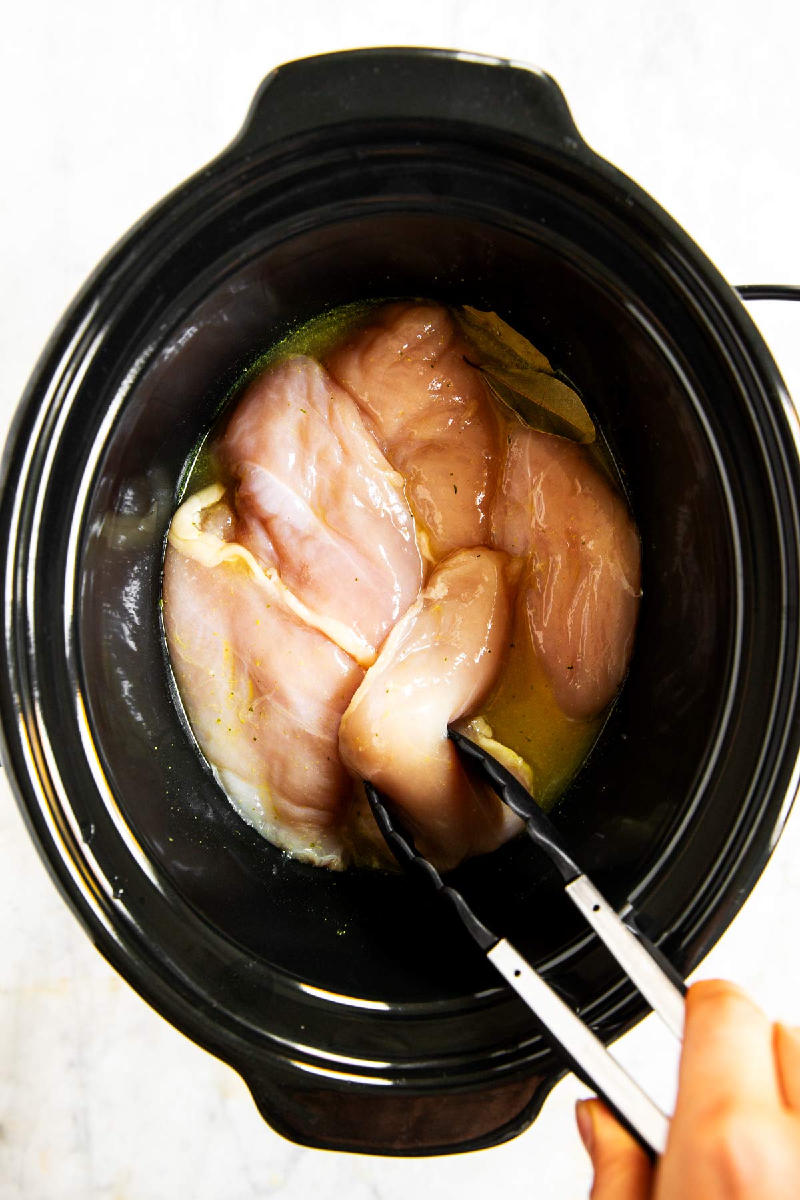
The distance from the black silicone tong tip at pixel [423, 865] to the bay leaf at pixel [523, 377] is 19.4 centimetres.
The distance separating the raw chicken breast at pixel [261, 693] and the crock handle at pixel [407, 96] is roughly 22.7 centimetres.
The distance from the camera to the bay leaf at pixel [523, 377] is 46.8 centimetres.
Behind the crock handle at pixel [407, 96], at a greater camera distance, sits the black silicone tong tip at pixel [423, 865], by 7.0 centimetres.
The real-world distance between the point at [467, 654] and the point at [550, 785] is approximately 6.9 centimetres.
